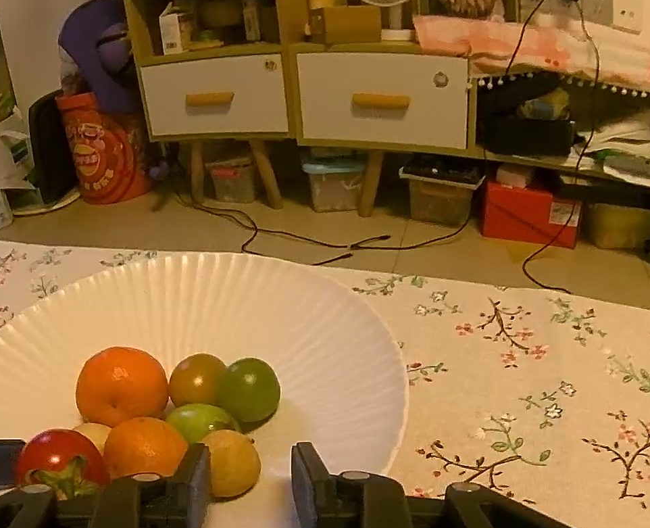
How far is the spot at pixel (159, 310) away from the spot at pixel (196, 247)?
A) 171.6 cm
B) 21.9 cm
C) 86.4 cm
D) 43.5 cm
C)
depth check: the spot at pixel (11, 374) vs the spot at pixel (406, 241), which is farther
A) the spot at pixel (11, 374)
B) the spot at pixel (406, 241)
B)
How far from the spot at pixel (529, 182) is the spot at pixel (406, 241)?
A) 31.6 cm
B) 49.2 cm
A)
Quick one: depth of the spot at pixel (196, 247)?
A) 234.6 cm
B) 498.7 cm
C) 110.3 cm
C)
